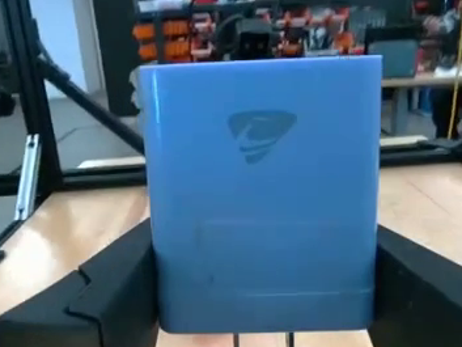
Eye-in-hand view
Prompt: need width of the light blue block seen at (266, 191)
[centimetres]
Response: 4.5 centimetres.

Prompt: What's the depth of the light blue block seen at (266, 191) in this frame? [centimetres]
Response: 8.2 centimetres.

